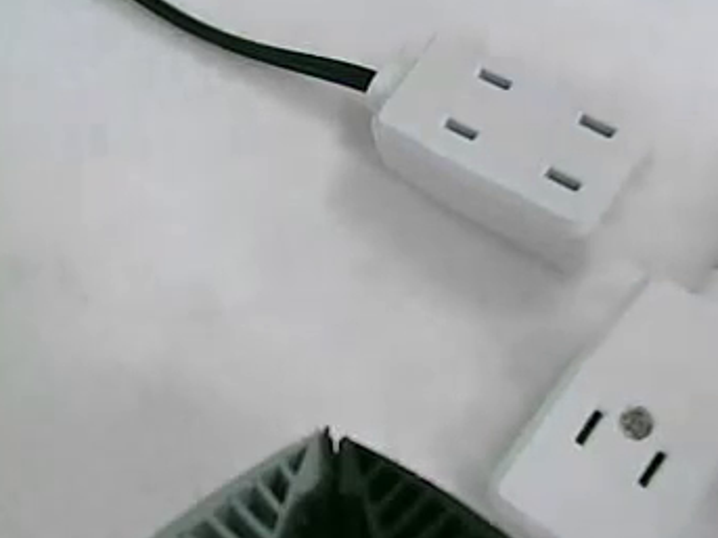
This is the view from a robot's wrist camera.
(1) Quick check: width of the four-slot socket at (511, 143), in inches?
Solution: 1.0 in
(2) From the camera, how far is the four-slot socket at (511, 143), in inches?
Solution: 6.1 in
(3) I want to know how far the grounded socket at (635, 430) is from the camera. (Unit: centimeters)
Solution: 14.1 cm
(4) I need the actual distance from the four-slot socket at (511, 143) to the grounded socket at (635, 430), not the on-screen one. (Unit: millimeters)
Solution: 49 mm
